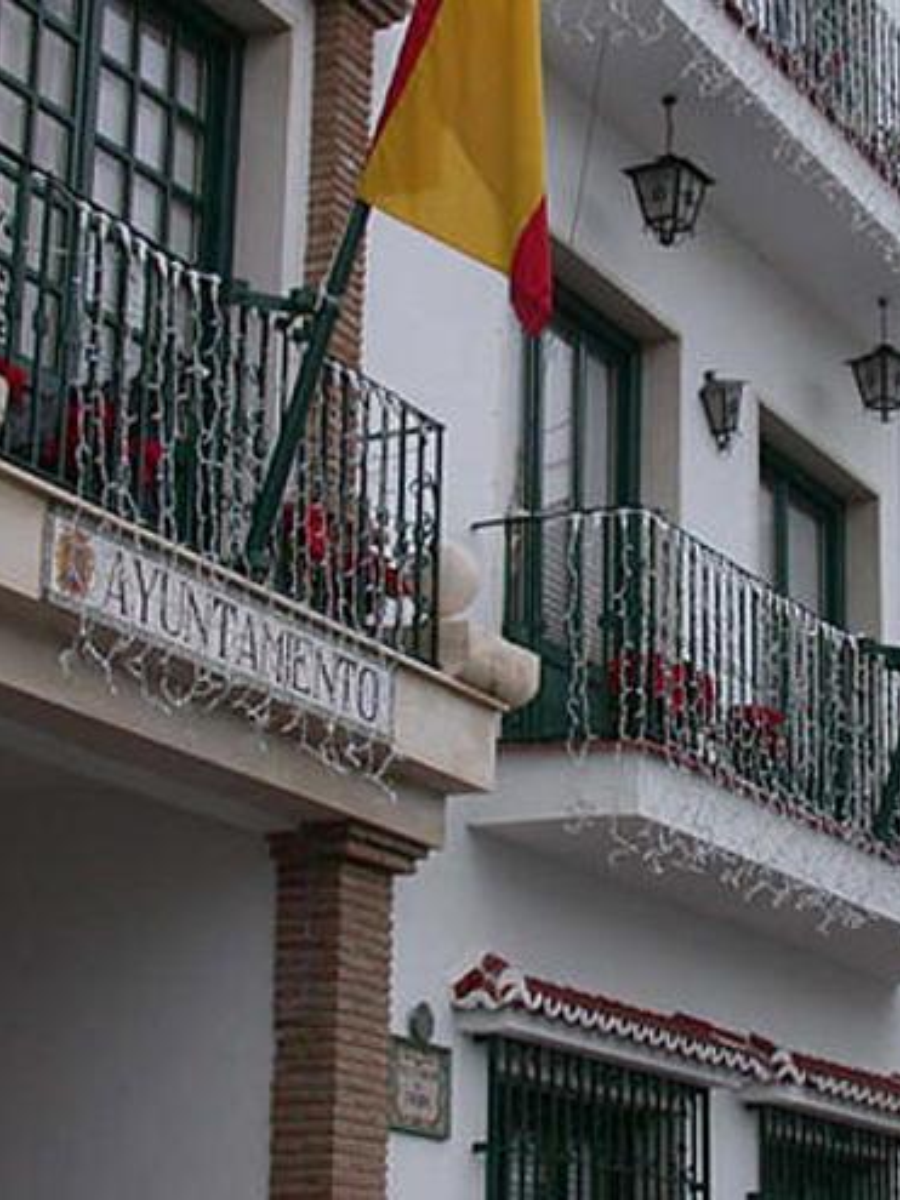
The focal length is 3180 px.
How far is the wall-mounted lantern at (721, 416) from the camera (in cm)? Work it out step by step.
Edges: (731, 376), (720, 451)
Actual size ~ 36.3 cm
Size in the image = sqrt((731 - 720)**2 + (451 - 376)**2) = 76 px
Distance from the camera = focal length * actual size / size in the image = 3180 * 36.3 / 76 = 1518.9 cm
